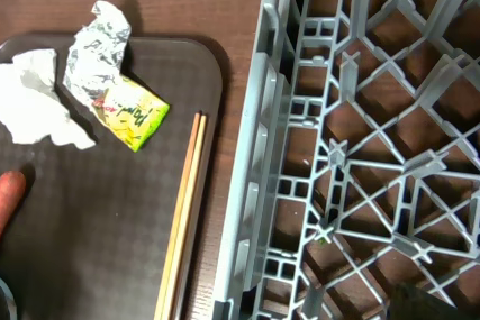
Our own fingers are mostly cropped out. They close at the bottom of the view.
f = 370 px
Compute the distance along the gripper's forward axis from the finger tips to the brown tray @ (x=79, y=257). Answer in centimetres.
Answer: Roughly 24.1 cm
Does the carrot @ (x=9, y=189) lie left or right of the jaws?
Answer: Left
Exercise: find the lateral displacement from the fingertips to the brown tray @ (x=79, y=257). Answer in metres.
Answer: Left by 0.130 m
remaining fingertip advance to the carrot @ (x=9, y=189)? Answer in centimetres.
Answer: Roughly 27.9 cm
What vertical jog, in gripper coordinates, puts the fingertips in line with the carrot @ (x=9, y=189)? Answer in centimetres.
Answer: Down by 9.8 cm
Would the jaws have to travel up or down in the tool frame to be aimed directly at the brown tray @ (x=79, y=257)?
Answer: Down
